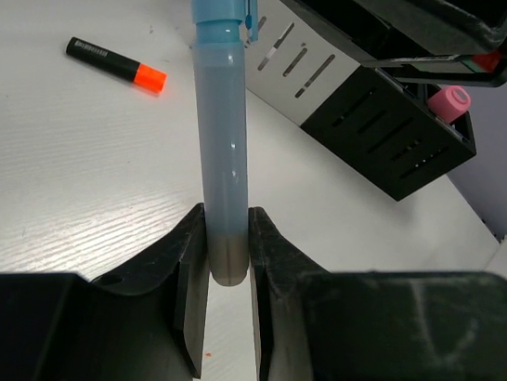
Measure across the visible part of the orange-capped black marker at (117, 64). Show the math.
True size ~ 10.3 cm
Opposite edges: (68, 44), (163, 84)
Size in pixels = sqrt((163 - 68)**2 + (84 - 44)**2) = 103 px
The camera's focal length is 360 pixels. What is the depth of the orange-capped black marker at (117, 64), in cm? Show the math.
Depth = focal length * true size / size in pixels = 360 * 10.3 / 103 = 36.0 cm
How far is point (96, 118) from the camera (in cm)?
35.2
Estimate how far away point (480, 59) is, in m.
0.095
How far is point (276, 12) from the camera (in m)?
0.423
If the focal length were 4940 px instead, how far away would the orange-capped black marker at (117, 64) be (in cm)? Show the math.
Depth = focal length * true size / size in pixels = 4940 * 10.3 / 103 = 494.0 cm
